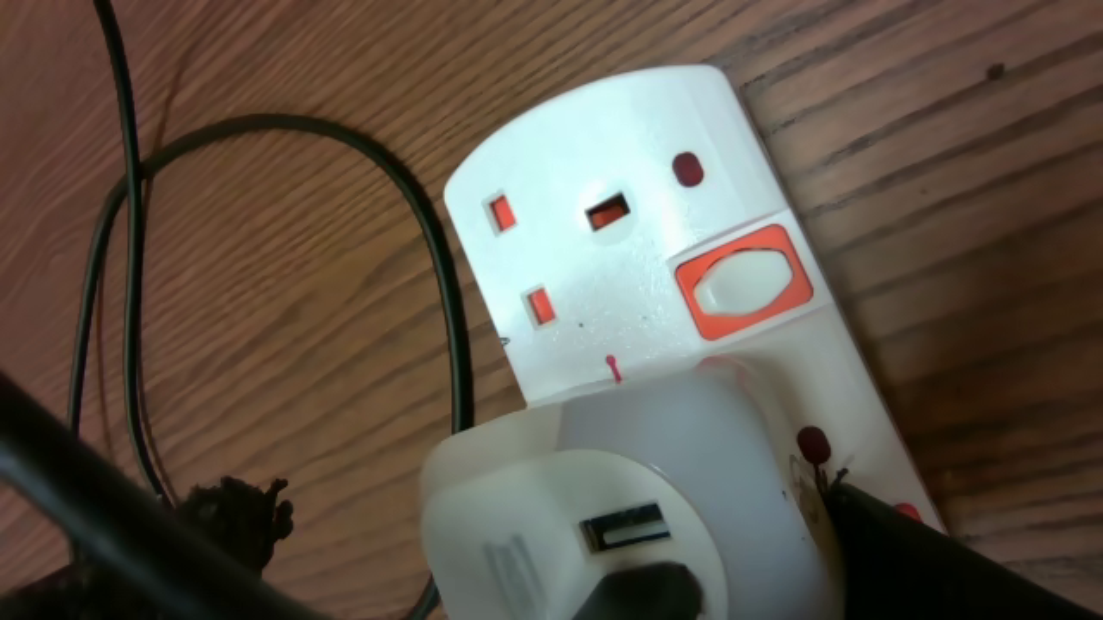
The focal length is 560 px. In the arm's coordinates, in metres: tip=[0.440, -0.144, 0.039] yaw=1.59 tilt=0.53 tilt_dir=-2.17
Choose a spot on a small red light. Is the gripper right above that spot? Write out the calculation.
Small red light: at (686, 164)
Going straight down, the gripper lands at: (545, 512)
Error right in the image ≈ 0.016 m
Error up in the image ≈ 0.060 m
Image right, in the arm's axes = (cos(yaw), sin(yaw)) = (cos(1.59), sin(1.59)) = (-0.019, 1.000)
Image up, in the arm's axes = (-sin(yaw), cos(yaw)) = (-1.000, -0.019)
Move = error right * image right + error up * image up = 0.016 * (-0.019, 1.000) + 0.060 * (-1.000, -0.019) = (-0.060, 0.015) m
New position = tip + move = (0.440, -0.144) + (-0.060, 0.015) = (0.380, -0.129) m
Distance to move = sqrt((-0.060)^2 + 0.015^2) = 0.062 m
Lined up (within 0.02 m)? 0.062 >= 0.02, so no
